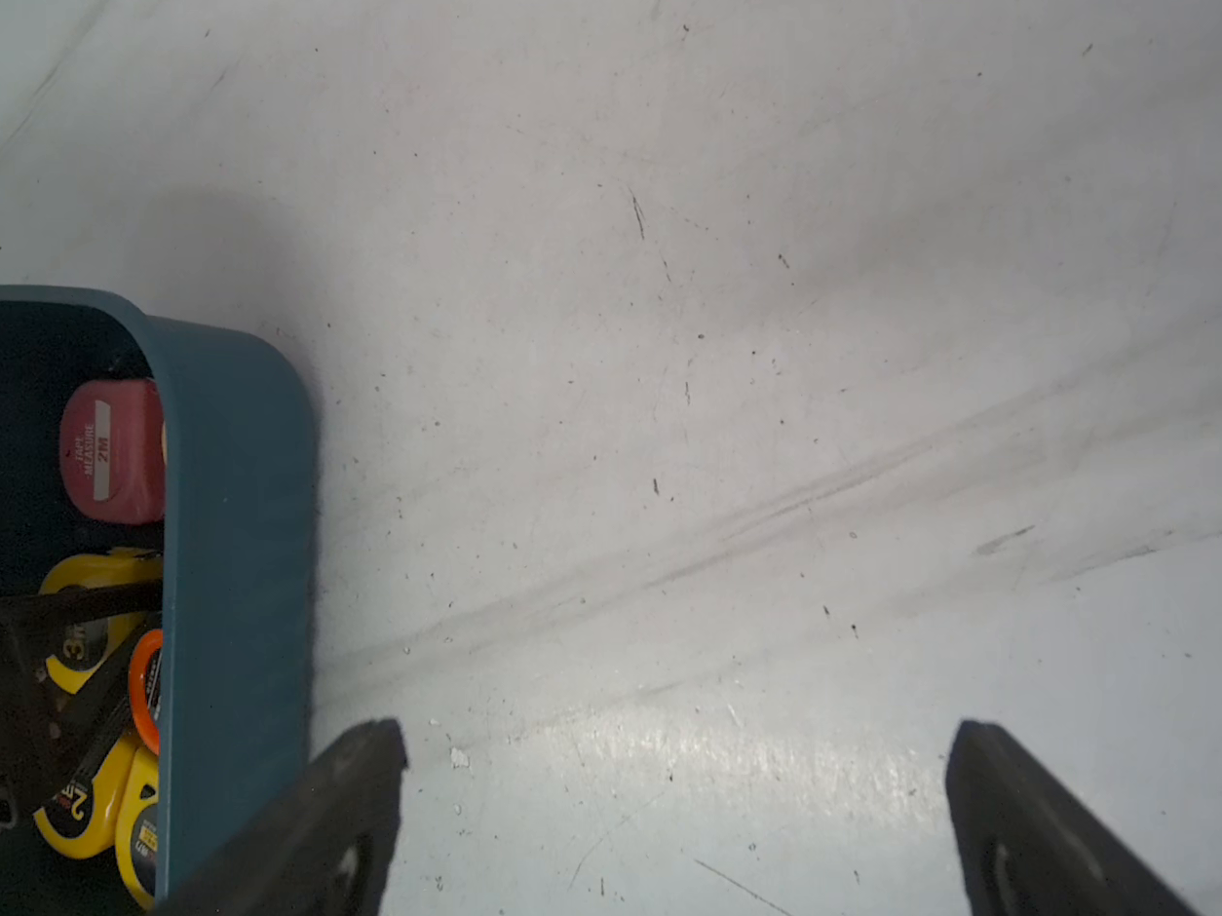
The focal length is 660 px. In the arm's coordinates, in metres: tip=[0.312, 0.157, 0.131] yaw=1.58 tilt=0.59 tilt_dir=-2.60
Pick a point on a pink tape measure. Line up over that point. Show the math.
Pink tape measure: pixel (108, 451)
Where the gripper would land: (798, 576)
Error right in the picture: about -0.289 m
Error up in the picture: about 0.030 m
Picture right, in the arm's axes = (cos(yaw), sin(yaw)) = (cos(1.58), sin(1.58)) = (-0.009, 1.000)
Picture up, in the arm's axes = (-sin(yaw), cos(yaw)) = (-1.000, -0.009)
Move = error right * picture right + error up * picture up = -0.289 * (-0.009, 1.000) + 0.030 * (-1.000, -0.009) = (-0.027, -0.289) m
Goal = tip + move = (0.312, 0.157) + (-0.027, -0.289) = (0.285, -0.132) m
Length of the move = sqrt((-0.027)^2 + (-0.289)^2) = 0.290 m
Already lined up (within 0.02 m)? 0.290 >= 0.02, so no
